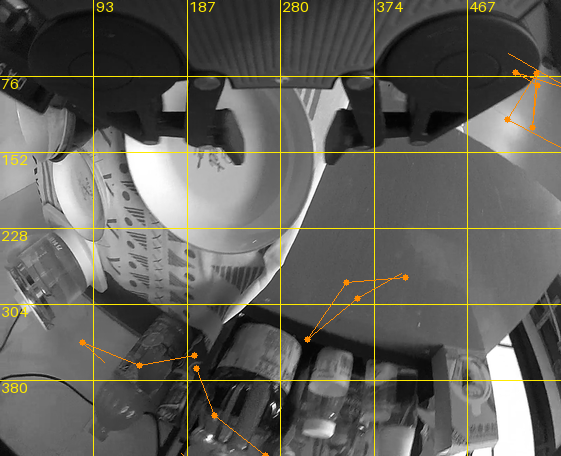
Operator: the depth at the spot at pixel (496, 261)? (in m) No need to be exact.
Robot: 0.23 metres.
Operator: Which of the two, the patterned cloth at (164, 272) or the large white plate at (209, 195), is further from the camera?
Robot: The patterned cloth.
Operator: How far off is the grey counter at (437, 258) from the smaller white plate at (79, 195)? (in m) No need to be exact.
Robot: 0.55 metres.
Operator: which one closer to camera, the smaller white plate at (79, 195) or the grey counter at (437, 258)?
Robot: The grey counter.
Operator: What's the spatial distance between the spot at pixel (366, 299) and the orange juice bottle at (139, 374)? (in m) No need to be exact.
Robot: 0.35 metres.
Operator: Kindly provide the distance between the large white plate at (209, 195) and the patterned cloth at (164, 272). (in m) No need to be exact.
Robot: 0.18 metres.
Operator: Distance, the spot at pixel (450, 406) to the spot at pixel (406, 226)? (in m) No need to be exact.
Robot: 0.24 metres.
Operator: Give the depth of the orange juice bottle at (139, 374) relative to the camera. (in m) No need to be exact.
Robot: 0.31 metres.
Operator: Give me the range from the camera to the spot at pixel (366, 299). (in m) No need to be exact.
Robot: 0.30 metres.
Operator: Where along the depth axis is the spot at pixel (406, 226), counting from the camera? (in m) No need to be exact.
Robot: 0.25 metres.
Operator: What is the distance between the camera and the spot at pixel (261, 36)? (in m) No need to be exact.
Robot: 0.04 metres.
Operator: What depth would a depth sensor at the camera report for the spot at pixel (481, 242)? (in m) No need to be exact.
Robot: 0.23 metres.
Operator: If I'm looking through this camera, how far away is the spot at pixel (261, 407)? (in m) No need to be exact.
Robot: 0.23 metres.
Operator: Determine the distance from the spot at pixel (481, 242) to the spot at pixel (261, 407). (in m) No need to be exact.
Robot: 0.30 metres.
